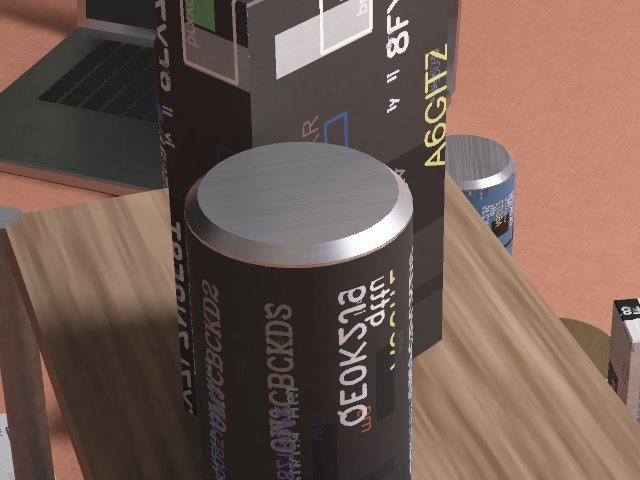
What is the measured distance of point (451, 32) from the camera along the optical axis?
147.2 cm

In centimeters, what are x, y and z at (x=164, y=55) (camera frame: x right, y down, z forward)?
(-4.8, -5.7, 58.6)

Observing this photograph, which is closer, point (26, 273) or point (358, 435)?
point (358, 435)

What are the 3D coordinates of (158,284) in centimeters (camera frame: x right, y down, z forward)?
(-6.2, 1.7, 72.9)

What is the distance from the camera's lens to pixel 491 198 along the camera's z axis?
1.162 metres

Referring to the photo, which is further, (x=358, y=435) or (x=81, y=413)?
(x=81, y=413)

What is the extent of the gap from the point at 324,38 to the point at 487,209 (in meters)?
0.595

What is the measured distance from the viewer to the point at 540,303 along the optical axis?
28.06 inches

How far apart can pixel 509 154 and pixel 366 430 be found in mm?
642

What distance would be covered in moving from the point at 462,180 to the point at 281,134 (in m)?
0.583

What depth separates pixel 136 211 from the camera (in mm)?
775

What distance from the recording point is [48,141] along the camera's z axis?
4.705 ft

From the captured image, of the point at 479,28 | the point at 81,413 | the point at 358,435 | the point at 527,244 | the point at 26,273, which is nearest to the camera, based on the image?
the point at 358,435

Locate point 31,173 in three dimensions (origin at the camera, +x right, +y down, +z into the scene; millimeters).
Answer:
(-213, -49, 1407)

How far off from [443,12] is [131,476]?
18.4 cm

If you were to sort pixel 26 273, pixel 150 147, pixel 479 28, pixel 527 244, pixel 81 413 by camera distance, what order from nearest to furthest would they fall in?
pixel 81 413, pixel 26 273, pixel 527 244, pixel 150 147, pixel 479 28

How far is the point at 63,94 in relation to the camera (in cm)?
149.6

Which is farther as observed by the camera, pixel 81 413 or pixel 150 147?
pixel 150 147

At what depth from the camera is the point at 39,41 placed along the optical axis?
160.6cm

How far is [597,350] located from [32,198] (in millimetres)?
455

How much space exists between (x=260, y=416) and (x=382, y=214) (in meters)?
0.070

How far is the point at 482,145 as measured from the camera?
1192mm

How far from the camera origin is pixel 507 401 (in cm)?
66.2
